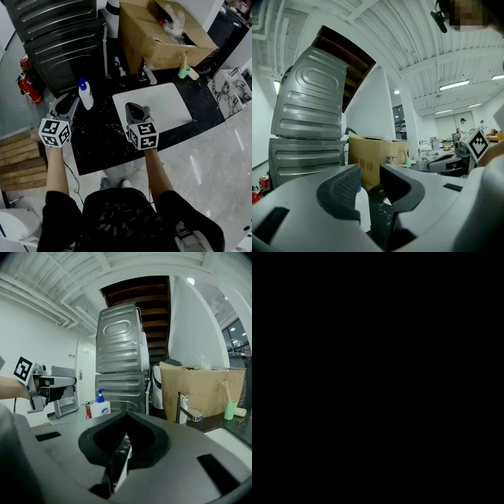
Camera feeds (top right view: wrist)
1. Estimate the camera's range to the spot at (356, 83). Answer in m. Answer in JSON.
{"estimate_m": 1.577}
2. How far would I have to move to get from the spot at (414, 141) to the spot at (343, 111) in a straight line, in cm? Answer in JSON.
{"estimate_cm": 195.2}
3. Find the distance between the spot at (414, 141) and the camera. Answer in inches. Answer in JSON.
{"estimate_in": 66.0}
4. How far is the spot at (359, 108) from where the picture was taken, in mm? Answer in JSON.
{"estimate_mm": 1651}
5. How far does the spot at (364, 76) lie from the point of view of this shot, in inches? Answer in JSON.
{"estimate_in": 57.5}
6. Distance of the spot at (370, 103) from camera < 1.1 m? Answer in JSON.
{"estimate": false}
